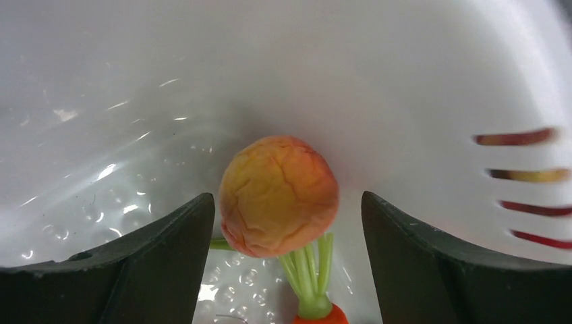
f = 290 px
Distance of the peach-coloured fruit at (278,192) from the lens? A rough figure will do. That's 14 centimetres.
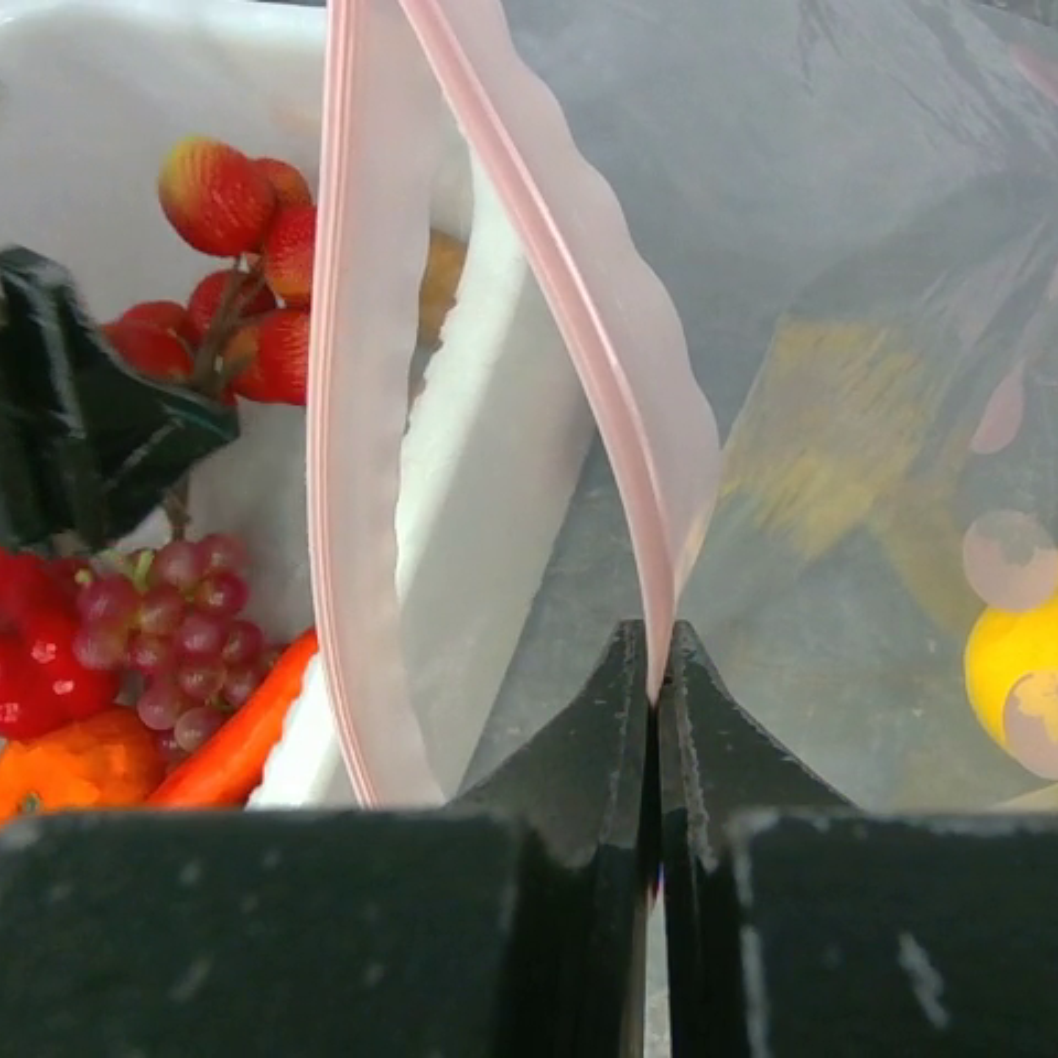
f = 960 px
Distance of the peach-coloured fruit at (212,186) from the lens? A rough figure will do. That's 36 centimetres.
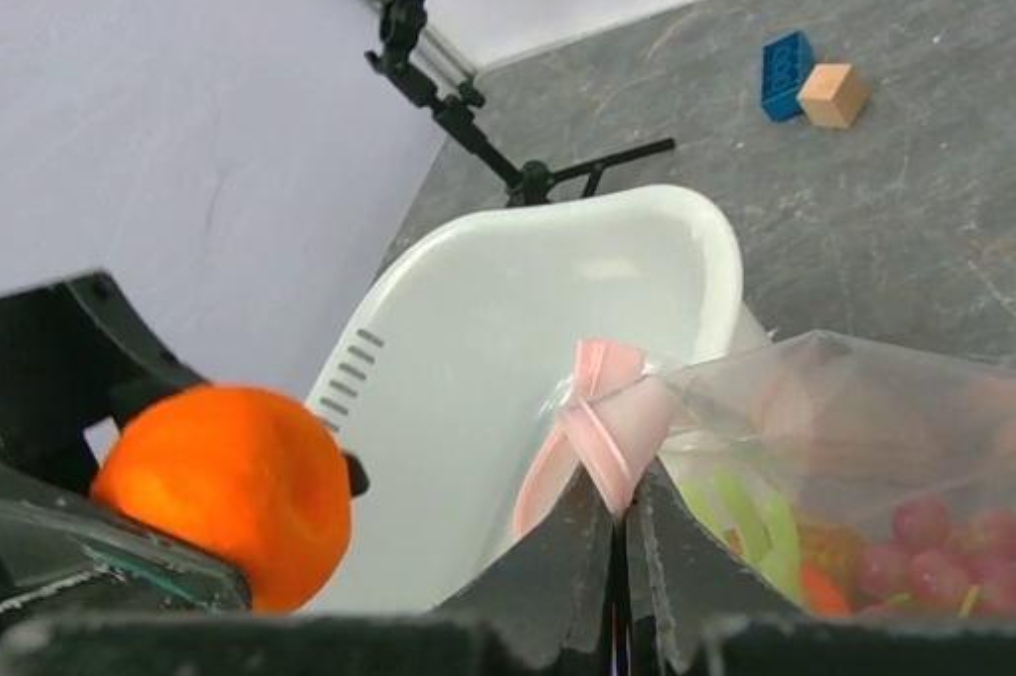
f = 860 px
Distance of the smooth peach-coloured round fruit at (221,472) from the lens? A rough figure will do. That's 22 centimetres.
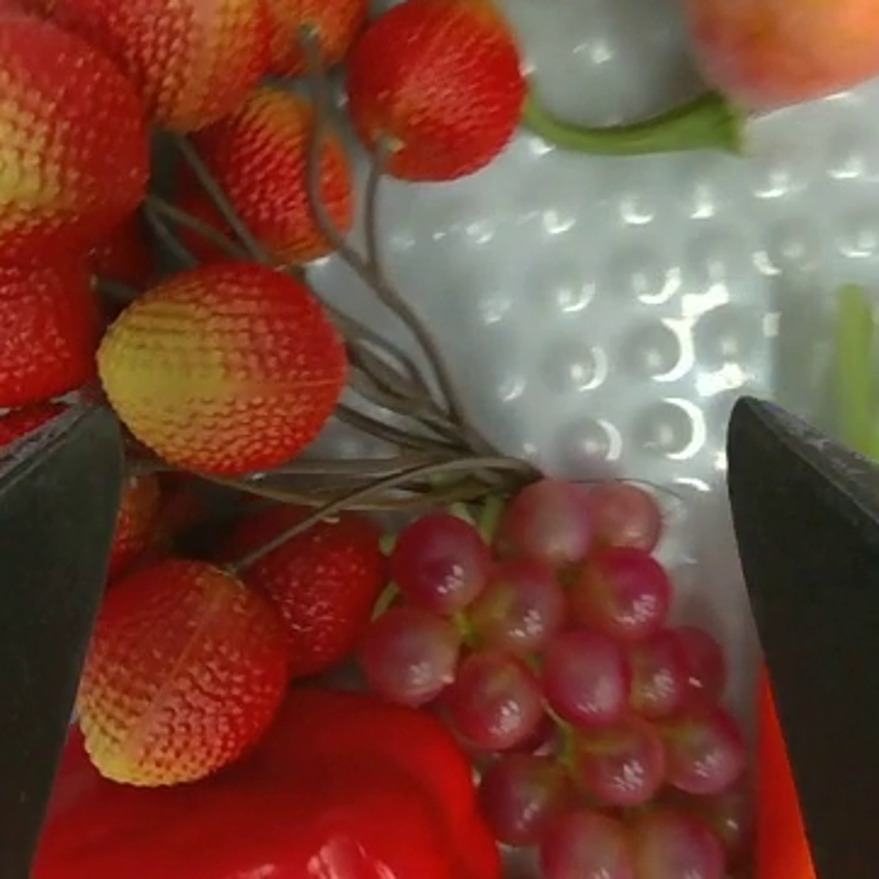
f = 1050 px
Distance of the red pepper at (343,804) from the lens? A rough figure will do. That's 17 centimetres.
